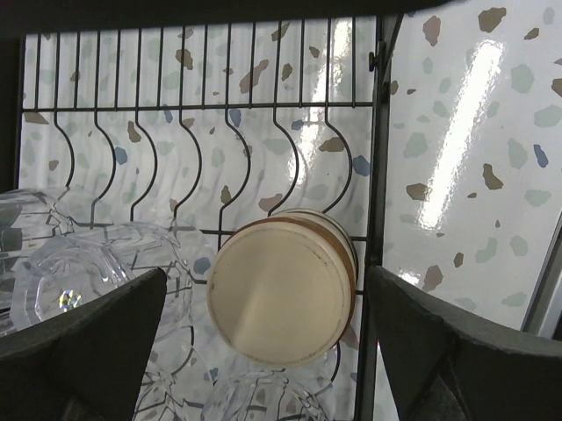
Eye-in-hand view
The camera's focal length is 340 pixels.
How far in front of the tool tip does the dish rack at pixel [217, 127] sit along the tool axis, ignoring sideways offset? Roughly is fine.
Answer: 15 cm.
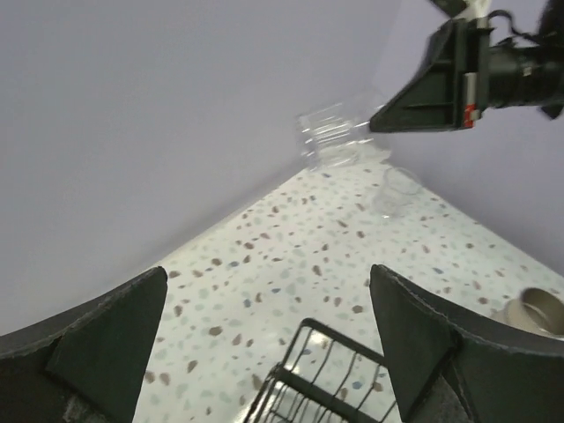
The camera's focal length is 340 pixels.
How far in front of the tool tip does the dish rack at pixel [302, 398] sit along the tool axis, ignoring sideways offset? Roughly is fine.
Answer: 5 cm.
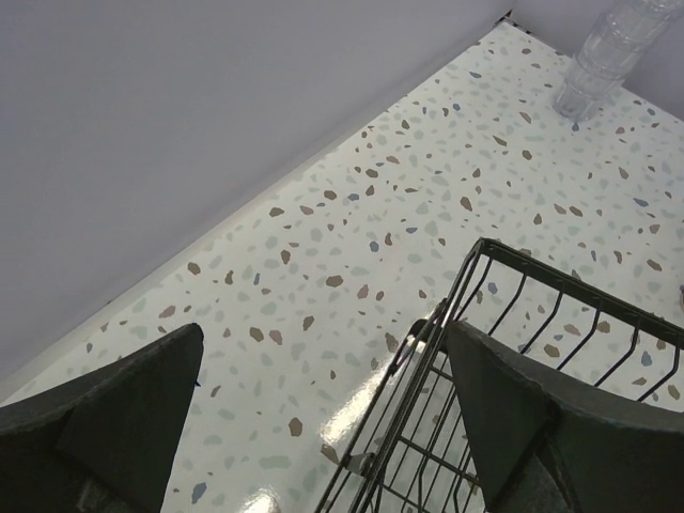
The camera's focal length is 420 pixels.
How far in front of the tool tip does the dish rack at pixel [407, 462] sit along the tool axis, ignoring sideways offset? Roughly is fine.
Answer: 5 cm.
